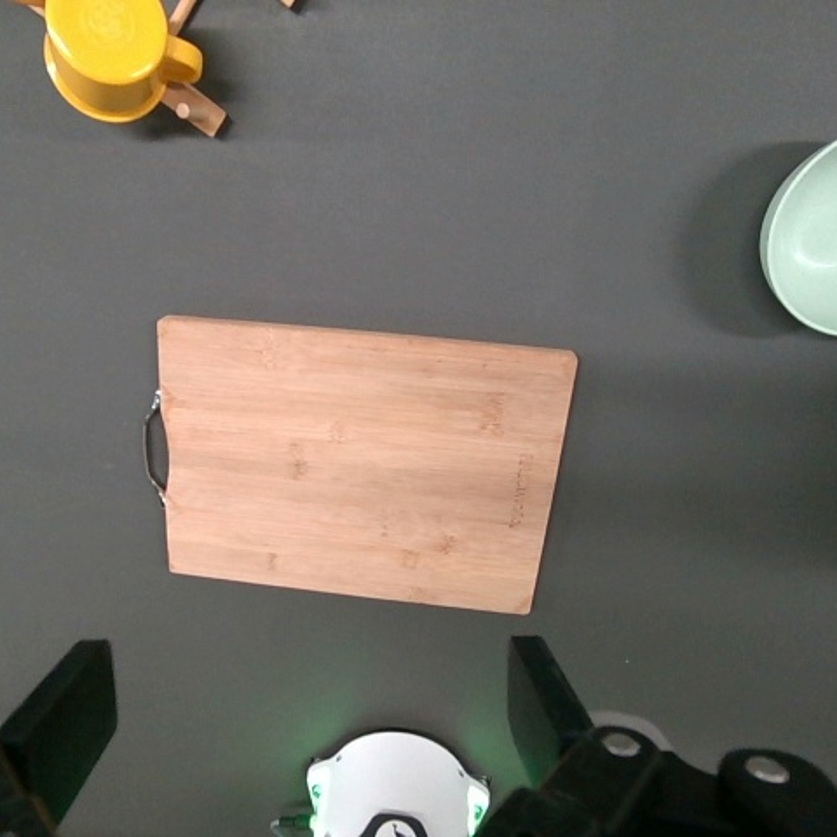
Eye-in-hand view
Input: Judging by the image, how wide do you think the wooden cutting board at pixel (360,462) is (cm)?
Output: Approximately 32.7cm.
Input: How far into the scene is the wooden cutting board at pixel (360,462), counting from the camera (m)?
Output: About 0.563m.
